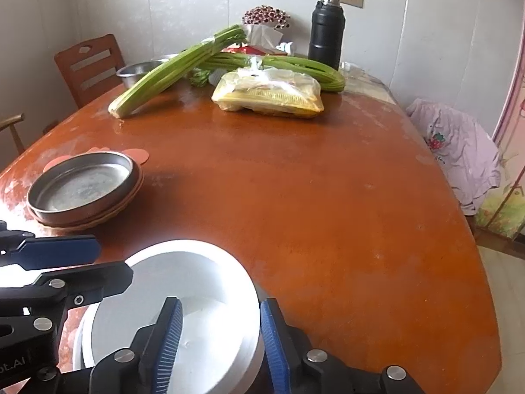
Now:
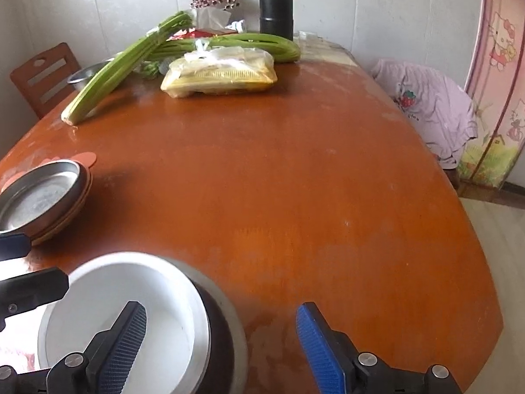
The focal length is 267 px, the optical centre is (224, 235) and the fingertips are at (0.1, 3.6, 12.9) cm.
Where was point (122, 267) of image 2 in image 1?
[176, 257]
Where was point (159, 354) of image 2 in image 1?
[197, 352]
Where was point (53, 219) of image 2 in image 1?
[102, 209]
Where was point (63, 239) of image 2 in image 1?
[108, 229]
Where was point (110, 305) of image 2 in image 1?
[156, 300]
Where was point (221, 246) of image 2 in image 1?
[266, 260]
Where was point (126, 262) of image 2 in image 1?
[183, 252]
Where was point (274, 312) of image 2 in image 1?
[310, 327]
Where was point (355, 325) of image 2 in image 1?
[380, 347]
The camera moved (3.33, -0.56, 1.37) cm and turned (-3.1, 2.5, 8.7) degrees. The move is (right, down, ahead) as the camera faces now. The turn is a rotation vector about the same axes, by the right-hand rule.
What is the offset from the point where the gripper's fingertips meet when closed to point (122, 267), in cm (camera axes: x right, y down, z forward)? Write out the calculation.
Match in image 1: (176, 257)
Lens distortion: too large to triangulate
Estimated depth ≈ 16.3 cm
Right of the camera ≈ -6.6 cm
Down from the camera ≈ 2.1 cm
From the fingertips = (right, down, depth) - fingertips = (-6.6, 2.1, 16.3) - (0.1, 3.6, 12.9) = (-6.7, -1.5, 3.4) cm
Between the fingers? no
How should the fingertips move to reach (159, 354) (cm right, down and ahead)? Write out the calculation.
Match in image 1: (197, 352)
Lens distortion: too large to triangulate
Estimated depth ≈ 17.4 cm
Right of the camera ≈ -4.6 cm
Down from the camera ≈ 8.5 cm
From the fingertips = (right, down, depth) - fingertips = (-4.6, 8.5, 17.4) - (0.1, 3.6, 12.9) = (-4.7, 4.9, 4.5) cm
Between the fingers? no
